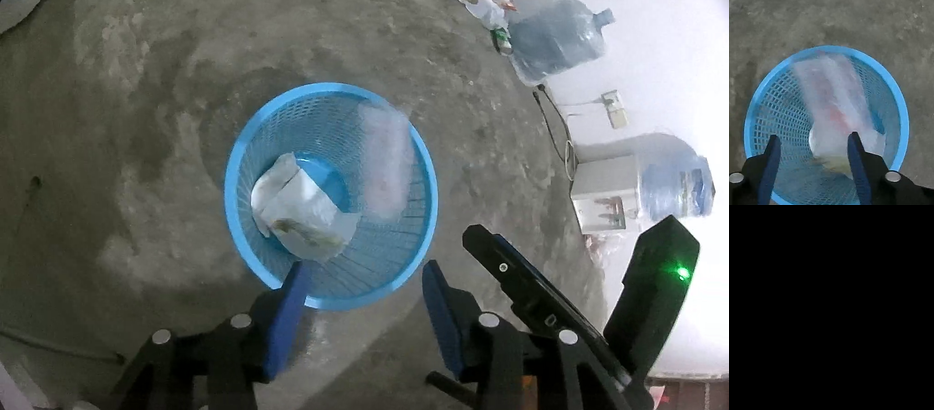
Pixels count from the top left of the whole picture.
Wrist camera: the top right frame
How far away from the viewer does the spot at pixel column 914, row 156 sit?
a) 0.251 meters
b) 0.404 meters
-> b
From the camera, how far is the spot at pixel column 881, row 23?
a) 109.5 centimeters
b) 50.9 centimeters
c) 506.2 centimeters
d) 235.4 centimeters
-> b
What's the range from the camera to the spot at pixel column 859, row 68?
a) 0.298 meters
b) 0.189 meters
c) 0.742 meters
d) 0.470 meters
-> a
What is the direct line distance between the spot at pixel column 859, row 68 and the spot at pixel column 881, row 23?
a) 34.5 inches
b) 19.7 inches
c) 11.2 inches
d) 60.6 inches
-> c
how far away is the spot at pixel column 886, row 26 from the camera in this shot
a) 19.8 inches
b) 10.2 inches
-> a
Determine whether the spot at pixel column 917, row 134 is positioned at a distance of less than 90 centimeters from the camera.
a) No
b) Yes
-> b
